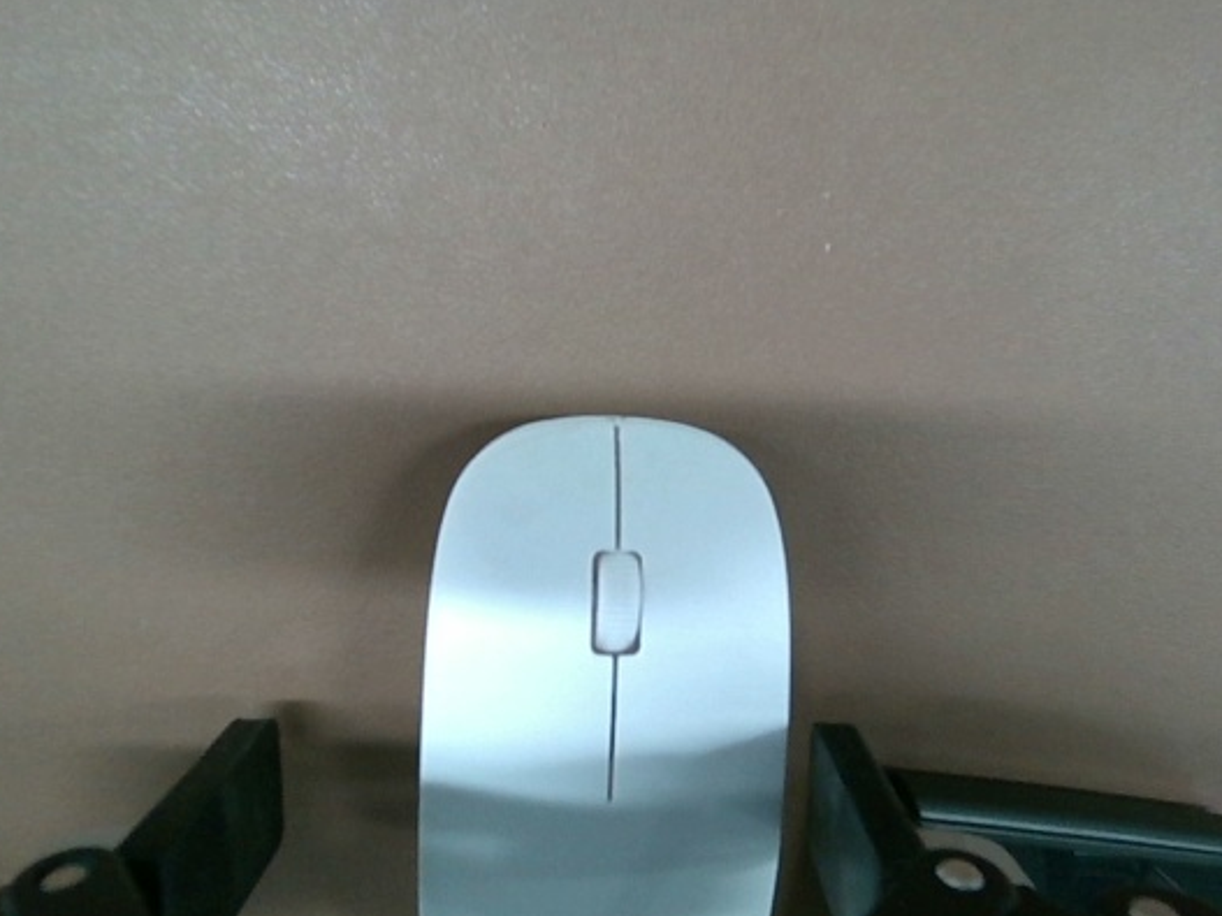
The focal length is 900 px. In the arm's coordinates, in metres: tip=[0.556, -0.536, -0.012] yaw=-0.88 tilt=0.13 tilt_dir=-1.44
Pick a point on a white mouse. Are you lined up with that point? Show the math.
White mouse: pixel (611, 671)
Where the gripper would land: (546, 744)
Error right in the image ≈ 0.009 m
Error up in the image ≈ 0.025 m
Image right, in the arm's axes = (cos(yaw), sin(yaw)) = (cos(-0.88), sin(-0.88)) = (0.637, -0.771)
Image up, in the arm's axes = (-sin(yaw), cos(yaw)) = (0.771, 0.637)
Move = error right * image right + error up * image up = 0.009 * (0.637, -0.771) + 0.025 * (0.771, 0.637) = (0.025, 0.009) m
New position = tip + move = (0.556, -0.536) + (0.025, 0.009) = (0.581, -0.527) m
Distance to move = sqrt(0.025^2 + 0.009^2) = 0.027 m
Lined up (within 0.02 m)? 0.027 >= 0.02, so no
